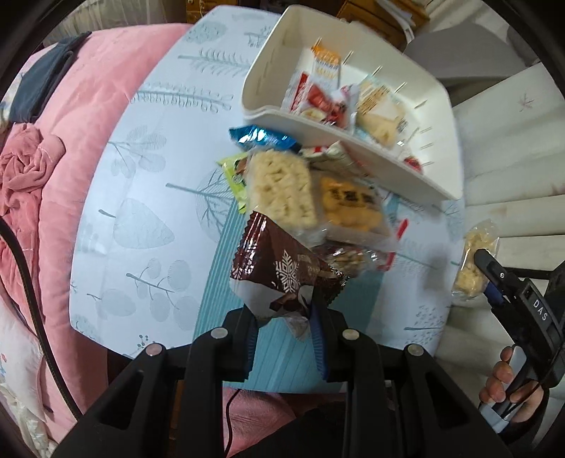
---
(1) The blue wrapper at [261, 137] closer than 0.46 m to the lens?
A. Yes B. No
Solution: A
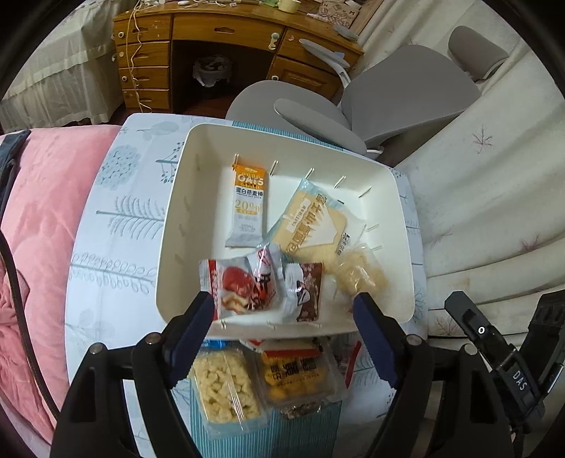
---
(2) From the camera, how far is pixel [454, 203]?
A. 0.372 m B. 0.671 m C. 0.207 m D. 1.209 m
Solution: A
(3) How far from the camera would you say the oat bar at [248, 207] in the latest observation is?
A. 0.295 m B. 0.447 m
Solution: A
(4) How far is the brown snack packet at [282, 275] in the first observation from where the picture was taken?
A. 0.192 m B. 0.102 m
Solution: B
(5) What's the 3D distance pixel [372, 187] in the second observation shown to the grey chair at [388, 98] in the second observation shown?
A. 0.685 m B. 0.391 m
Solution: B
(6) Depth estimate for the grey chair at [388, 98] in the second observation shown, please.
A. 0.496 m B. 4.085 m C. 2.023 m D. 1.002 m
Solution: A
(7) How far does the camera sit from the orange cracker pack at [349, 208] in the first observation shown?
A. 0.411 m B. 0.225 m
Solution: B
